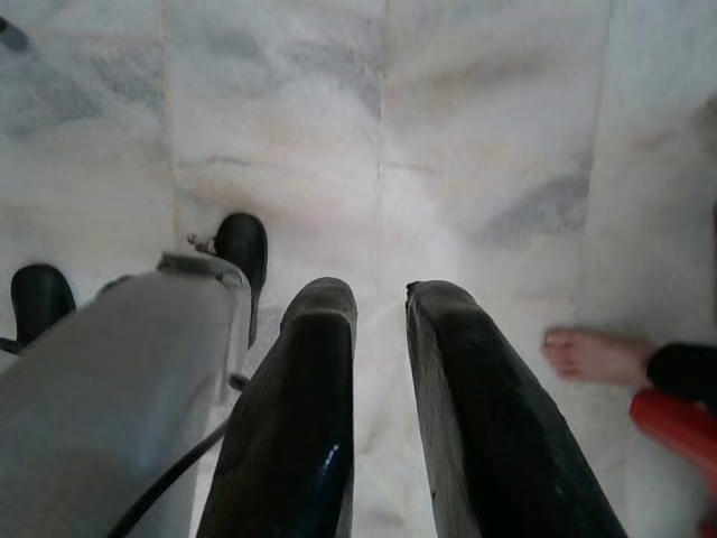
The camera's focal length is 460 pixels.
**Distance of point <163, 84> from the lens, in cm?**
58.7 centimeters

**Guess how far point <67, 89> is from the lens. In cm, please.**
57.8 centimeters

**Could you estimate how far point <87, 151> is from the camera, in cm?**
59.4 centimeters

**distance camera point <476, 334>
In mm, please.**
70 millimeters

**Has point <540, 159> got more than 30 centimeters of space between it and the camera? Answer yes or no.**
yes

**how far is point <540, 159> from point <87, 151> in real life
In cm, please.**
62.6 centimeters

